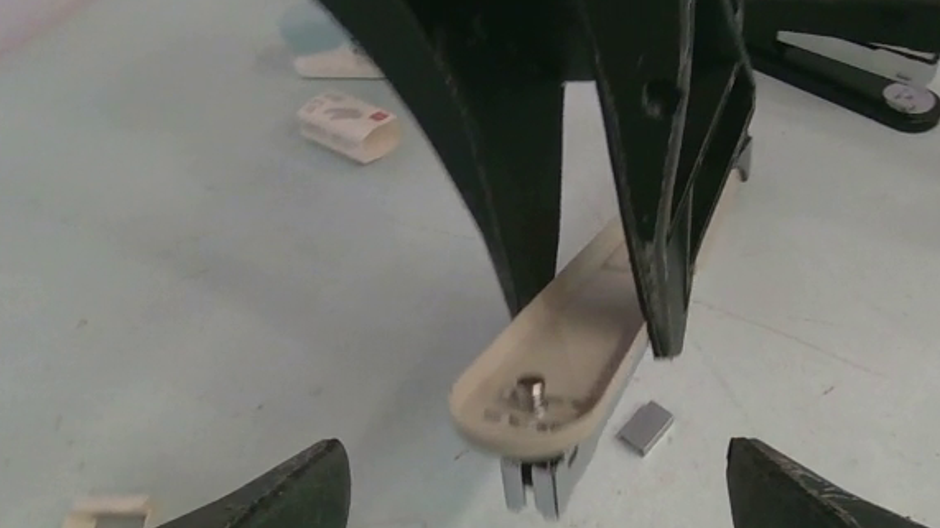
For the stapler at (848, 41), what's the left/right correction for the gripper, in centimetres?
Right 17.9 centimetres
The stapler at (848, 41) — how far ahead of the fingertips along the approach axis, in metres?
0.324 metres
